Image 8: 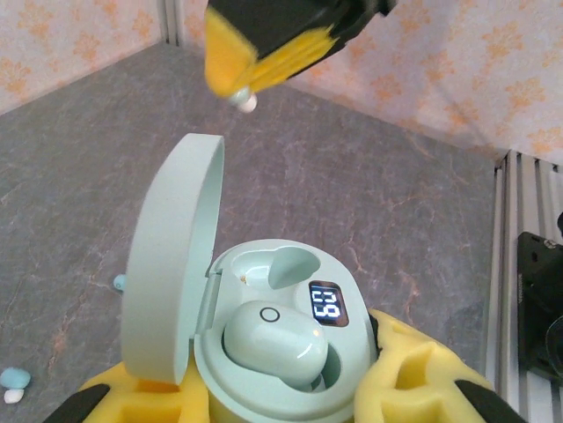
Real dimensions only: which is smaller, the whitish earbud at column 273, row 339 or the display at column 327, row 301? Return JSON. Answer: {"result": "display"}
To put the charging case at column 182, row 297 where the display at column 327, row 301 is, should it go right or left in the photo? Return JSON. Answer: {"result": "right"}
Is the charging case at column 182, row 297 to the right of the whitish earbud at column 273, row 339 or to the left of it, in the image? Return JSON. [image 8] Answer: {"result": "left"}
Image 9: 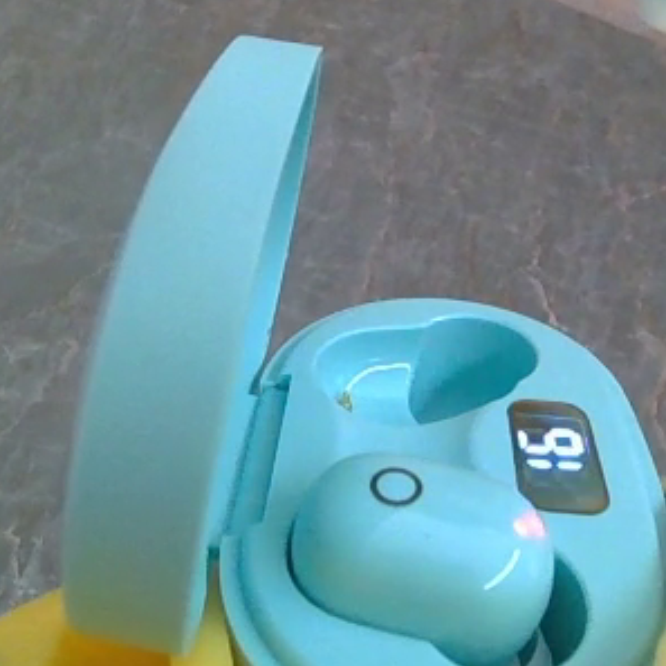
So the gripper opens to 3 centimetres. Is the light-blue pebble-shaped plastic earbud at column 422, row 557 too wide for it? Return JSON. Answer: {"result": false}
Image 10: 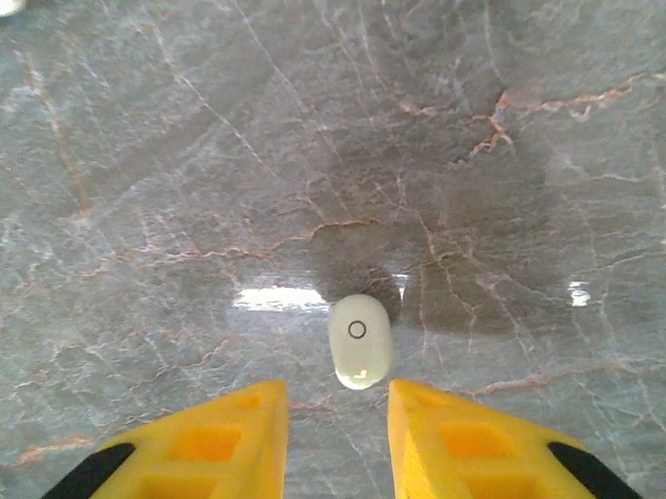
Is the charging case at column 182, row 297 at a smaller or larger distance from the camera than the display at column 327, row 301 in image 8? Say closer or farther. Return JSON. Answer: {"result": "closer"}
